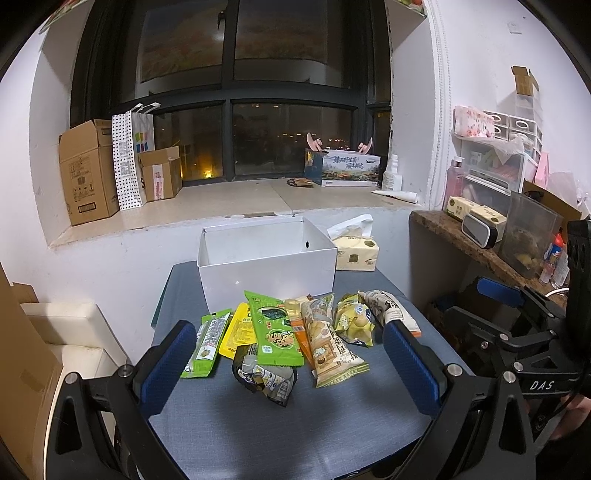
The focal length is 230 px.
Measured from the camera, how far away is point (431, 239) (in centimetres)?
87.9

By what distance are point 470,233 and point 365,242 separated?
37.5 centimetres

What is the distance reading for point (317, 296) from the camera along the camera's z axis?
51.8 cm

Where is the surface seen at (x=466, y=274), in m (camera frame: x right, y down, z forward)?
(1.096, 0.119, 1.114)

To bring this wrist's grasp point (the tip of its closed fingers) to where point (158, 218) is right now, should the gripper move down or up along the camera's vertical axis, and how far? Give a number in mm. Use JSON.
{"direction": "up", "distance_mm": 155}

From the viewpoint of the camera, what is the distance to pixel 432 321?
1062 mm

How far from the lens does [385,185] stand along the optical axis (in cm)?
93.0

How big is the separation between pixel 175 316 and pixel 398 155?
3.370ft

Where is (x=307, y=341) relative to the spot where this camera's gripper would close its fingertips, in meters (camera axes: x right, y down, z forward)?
(0.027, 0.111, 0.235)

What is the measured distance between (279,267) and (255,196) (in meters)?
0.430

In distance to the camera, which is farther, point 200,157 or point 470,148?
point 200,157

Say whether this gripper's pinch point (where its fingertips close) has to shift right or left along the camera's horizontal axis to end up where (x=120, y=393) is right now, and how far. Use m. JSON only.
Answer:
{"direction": "left", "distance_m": 0.059}

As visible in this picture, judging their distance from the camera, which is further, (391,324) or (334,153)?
(334,153)

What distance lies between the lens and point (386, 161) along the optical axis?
980 millimetres

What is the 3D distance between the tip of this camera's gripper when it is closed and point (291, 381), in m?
0.233

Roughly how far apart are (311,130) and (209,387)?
3.895 feet

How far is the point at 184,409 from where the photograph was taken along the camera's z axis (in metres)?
0.259

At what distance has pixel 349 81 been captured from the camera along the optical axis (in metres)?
0.957

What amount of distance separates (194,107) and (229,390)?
3.779ft

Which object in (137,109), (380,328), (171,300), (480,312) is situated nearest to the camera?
(380,328)

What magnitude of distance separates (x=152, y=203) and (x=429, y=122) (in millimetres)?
1147

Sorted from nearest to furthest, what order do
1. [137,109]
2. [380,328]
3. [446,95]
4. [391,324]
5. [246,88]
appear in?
[391,324], [380,328], [446,95], [137,109], [246,88]

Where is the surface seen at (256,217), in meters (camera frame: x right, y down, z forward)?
(-0.099, -0.109, 0.639)

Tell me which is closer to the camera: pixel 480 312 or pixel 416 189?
pixel 416 189

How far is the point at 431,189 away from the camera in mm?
752

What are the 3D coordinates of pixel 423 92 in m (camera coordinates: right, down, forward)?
(0.526, -0.650, 0.611)

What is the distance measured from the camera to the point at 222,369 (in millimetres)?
337
